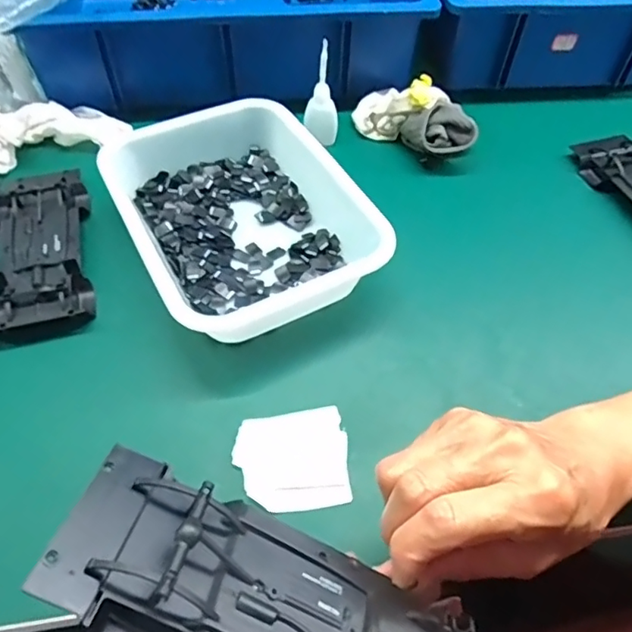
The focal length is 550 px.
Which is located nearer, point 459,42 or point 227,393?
point 227,393

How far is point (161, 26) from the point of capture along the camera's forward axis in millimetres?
542

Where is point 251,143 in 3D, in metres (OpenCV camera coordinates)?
(-0.066, -0.175, 0.560)

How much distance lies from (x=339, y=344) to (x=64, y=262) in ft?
0.782

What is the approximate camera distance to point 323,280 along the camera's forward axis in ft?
1.360

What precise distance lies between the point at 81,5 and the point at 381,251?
0.626 meters

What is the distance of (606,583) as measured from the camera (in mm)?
440

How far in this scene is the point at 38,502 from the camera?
374 mm

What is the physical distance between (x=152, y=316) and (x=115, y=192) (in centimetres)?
10.8

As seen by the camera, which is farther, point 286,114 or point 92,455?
point 286,114

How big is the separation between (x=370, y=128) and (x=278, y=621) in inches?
20.06

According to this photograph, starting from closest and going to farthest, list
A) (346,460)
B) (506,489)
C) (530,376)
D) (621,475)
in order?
(506,489) → (621,475) → (346,460) → (530,376)

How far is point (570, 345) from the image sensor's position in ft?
1.520

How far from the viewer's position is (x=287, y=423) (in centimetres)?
40.4

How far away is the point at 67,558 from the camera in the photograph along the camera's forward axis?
0.678 ft

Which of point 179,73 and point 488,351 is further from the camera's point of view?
point 179,73

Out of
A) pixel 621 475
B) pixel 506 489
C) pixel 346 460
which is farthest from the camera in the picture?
pixel 346 460

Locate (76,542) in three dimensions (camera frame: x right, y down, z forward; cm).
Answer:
(-9.2, 8.7, 21.3)

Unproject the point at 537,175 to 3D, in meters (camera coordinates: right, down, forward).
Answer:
(0.232, -0.147, 0.579)

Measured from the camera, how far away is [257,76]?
0.603m

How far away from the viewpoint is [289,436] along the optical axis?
0.399m

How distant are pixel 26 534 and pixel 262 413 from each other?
0.566 ft

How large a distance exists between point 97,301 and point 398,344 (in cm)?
25.5
